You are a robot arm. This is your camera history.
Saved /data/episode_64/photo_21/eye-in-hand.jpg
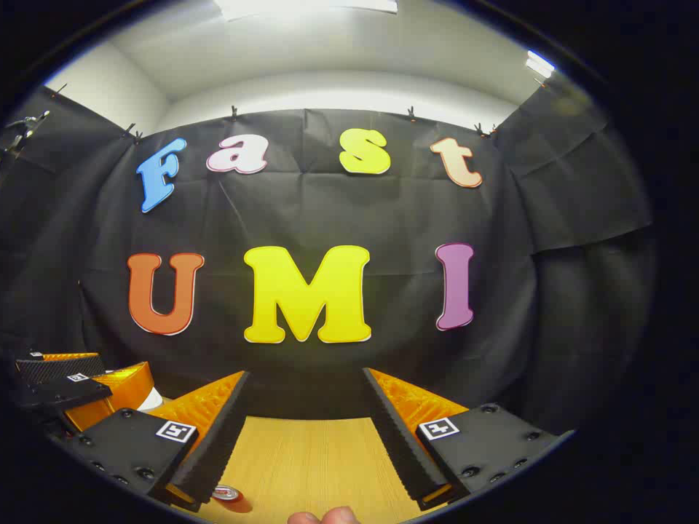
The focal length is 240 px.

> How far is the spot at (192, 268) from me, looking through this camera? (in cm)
57.1 cm
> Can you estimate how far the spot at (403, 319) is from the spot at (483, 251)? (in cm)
44.9 cm
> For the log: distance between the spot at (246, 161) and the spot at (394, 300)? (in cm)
72.6 cm
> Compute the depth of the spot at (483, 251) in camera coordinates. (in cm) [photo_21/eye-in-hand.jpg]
78.5 cm
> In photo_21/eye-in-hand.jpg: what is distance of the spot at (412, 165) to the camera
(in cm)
86.1 cm
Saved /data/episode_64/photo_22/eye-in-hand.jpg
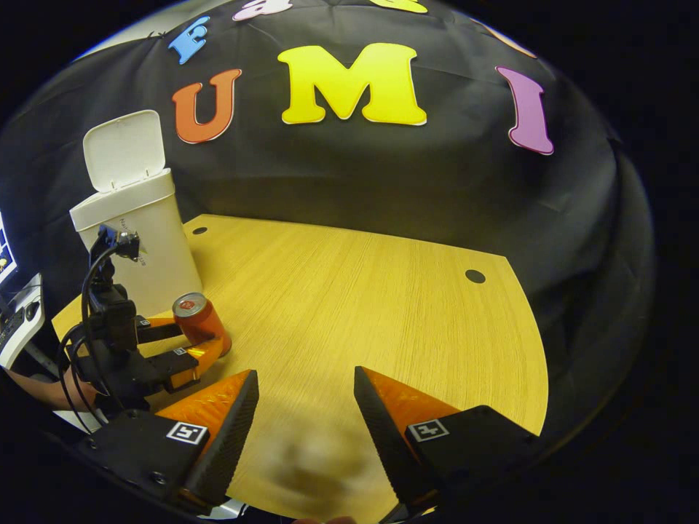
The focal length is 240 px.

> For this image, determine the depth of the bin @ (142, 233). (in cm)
25.3 cm
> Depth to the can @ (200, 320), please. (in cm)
24.5 cm
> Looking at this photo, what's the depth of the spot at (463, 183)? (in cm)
51.3 cm
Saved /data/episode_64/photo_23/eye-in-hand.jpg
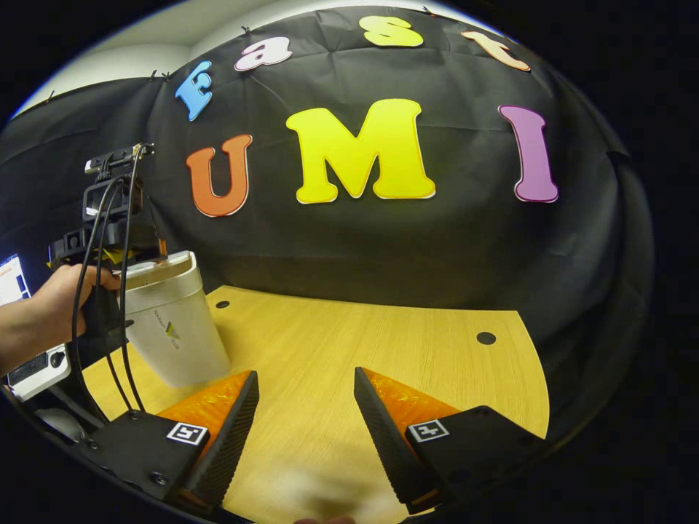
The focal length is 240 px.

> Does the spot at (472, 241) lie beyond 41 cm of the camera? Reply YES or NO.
YES
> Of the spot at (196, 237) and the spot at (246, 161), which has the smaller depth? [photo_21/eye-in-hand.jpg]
the spot at (196, 237)
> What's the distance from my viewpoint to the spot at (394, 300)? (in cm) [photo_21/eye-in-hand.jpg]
65.4 cm
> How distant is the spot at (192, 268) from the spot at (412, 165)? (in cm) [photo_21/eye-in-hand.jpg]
91.0 cm
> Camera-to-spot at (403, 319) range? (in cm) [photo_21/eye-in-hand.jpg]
64.4 cm
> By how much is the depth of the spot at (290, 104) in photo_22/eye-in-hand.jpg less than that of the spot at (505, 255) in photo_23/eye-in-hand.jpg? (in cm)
8.5 cm
